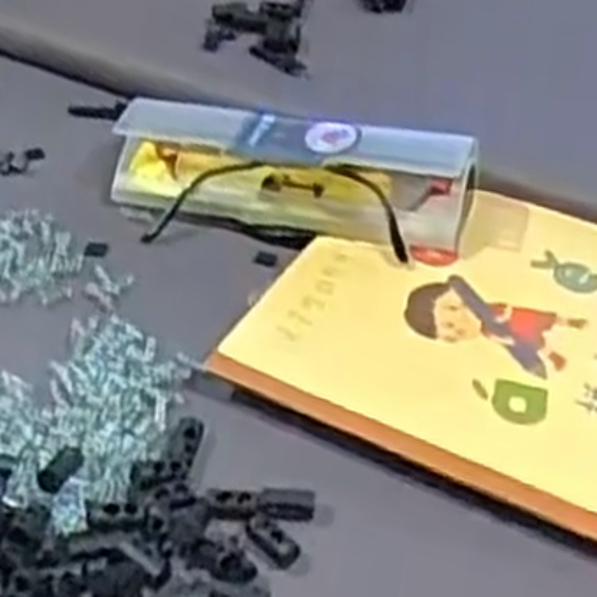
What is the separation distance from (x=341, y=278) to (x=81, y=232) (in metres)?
0.12

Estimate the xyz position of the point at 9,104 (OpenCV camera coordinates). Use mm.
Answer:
(-143, -96, 585)

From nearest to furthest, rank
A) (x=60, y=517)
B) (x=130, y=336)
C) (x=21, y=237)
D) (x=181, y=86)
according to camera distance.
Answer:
(x=60, y=517)
(x=130, y=336)
(x=21, y=237)
(x=181, y=86)

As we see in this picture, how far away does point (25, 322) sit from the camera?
1.564 feet

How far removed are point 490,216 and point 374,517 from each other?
15.8 cm

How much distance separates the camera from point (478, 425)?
42.1 cm

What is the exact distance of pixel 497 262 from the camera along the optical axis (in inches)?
19.08

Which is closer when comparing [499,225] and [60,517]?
[60,517]

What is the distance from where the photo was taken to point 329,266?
47.9 cm

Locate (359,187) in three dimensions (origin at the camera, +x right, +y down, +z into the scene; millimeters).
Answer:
(25, -47, 500)

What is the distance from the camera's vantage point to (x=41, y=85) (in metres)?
0.60

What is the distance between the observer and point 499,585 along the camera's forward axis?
39.6 cm

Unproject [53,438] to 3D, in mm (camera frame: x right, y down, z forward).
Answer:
(-86, 49, 426)

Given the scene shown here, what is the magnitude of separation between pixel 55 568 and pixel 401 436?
124 mm

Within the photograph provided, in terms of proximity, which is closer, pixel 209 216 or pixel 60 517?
pixel 60 517

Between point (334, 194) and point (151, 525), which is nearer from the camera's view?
point (151, 525)

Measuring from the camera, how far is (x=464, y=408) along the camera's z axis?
1.402 ft

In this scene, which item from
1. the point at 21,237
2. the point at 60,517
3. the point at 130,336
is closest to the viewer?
the point at 60,517

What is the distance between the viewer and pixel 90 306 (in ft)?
1.58

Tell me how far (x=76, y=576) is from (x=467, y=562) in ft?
0.41

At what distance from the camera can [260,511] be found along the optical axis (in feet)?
1.32

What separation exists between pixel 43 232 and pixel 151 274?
0.06 metres

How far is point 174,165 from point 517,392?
0.631ft
